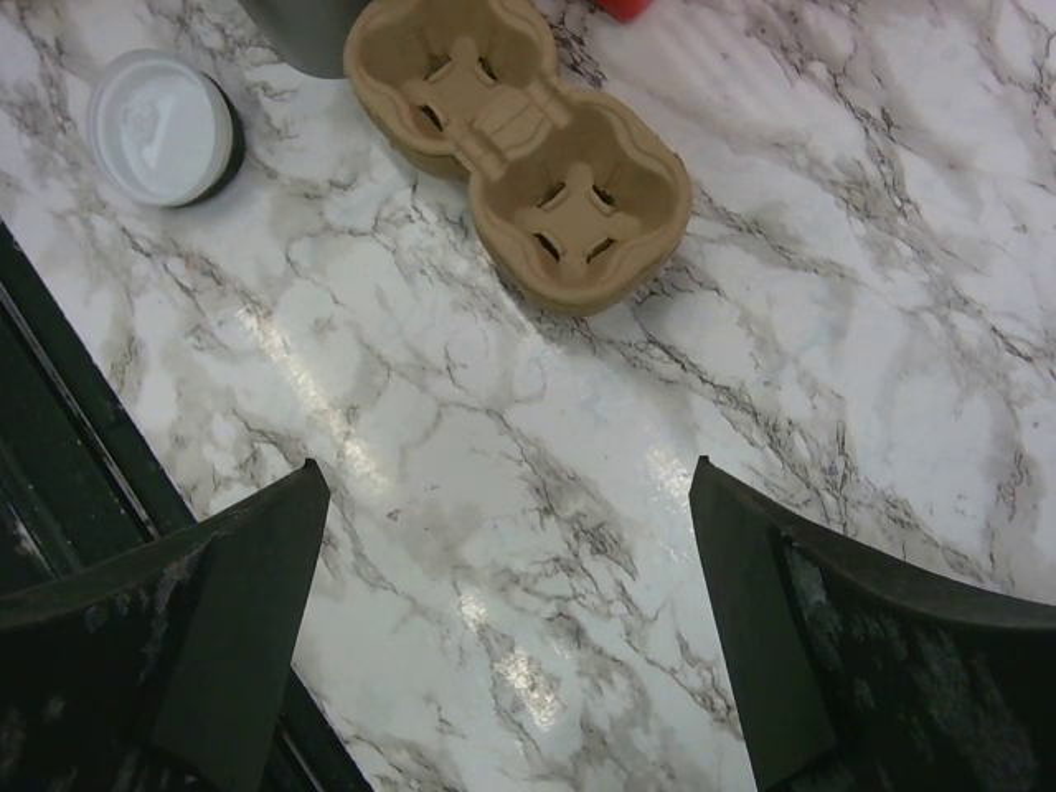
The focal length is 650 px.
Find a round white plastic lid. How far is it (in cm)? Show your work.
Pixel: (159, 119)
Edge pixels: (94, 92), (223, 169)
Span in pixels = √((223 − 94)² + (169 − 92)²) = 150 px
Actual span ≈ 9.7 cm
Distance = focal length × actual span / span in pixels = 650 × 9.7 / 150 = 42.0 cm
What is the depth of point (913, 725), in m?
0.066
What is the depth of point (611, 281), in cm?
33.5
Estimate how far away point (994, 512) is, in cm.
37.7
